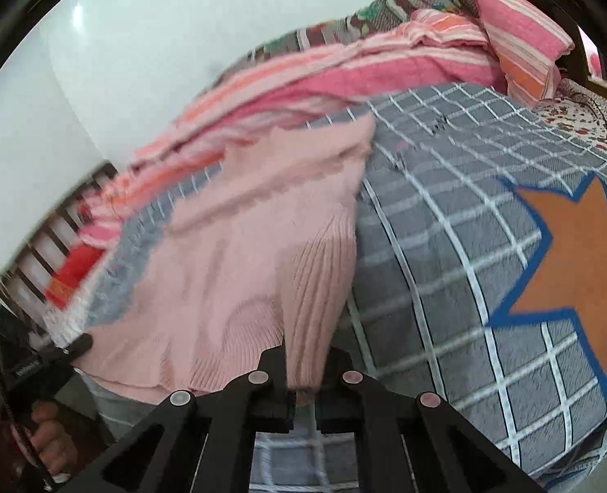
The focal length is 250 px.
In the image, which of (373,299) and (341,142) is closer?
(373,299)

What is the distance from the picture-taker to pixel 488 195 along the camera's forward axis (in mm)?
152

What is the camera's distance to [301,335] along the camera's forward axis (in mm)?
90

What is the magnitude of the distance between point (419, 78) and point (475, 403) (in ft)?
1.736

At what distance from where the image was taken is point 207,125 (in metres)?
0.557

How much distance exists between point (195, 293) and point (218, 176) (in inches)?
13.70

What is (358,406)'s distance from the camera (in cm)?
6.6

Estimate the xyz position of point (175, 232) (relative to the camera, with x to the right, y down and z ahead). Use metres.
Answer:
(-0.221, -0.026, 0.393)

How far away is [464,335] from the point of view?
0.119 metres

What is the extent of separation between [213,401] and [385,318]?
114 mm

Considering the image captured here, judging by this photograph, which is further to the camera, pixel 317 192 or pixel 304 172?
pixel 304 172

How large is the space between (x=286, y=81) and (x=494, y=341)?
565mm

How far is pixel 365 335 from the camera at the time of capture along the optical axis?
14.8 cm

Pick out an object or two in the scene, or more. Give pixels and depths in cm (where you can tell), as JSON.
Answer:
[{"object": "orange star", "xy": [578, 255]}, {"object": "gray checked bed cover", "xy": [444, 239], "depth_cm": 15.2}, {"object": "striped pink blanket", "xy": [341, 71], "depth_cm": 42.6}]

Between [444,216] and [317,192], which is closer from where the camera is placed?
[444,216]

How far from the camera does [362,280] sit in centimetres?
16.8

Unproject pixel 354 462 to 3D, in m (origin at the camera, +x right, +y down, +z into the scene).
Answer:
(0.031, 0.127, 0.106)

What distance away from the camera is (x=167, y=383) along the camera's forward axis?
16.6 centimetres
